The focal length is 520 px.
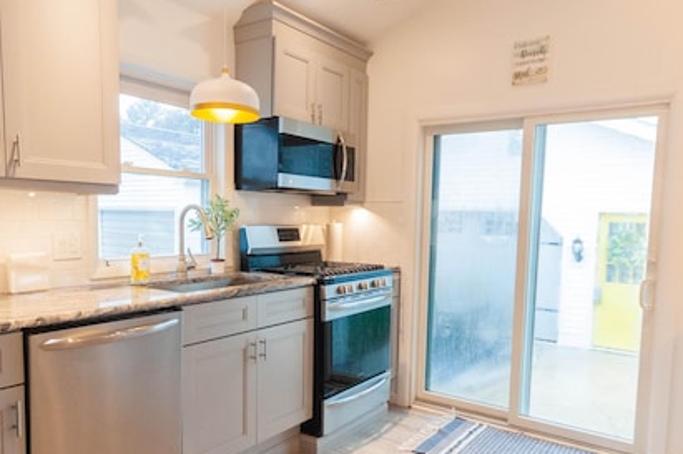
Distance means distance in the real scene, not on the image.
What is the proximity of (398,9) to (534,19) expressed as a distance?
879 mm

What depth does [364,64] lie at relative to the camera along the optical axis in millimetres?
3856

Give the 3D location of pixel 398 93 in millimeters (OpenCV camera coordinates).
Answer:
(396, -920, 3748)

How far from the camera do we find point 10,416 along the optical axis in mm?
1663

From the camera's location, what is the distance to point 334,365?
3046 mm

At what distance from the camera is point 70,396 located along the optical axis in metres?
1.80

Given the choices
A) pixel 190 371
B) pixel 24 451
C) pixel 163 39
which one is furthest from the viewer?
pixel 163 39

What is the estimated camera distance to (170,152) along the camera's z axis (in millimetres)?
3052

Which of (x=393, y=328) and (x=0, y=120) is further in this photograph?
(x=393, y=328)

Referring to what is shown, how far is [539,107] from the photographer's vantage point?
3.18 metres

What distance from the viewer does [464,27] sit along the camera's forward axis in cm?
346

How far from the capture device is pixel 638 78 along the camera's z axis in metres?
2.87

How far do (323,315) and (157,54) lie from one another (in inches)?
65.3

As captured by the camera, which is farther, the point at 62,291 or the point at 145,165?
the point at 145,165

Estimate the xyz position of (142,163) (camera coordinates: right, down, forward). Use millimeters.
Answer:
(-1086, -337, 2903)

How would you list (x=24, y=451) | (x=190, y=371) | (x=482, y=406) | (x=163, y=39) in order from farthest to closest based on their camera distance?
(x=482, y=406)
(x=163, y=39)
(x=190, y=371)
(x=24, y=451)

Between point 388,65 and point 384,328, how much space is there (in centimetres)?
184

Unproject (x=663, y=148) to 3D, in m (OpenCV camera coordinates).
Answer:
(1.72, -0.41, 2.83)

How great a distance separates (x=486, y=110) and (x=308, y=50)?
46.3 inches

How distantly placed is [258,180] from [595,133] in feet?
6.61

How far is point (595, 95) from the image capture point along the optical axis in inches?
118

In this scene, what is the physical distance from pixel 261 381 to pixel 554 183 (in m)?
2.13

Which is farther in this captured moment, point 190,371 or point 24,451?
point 190,371
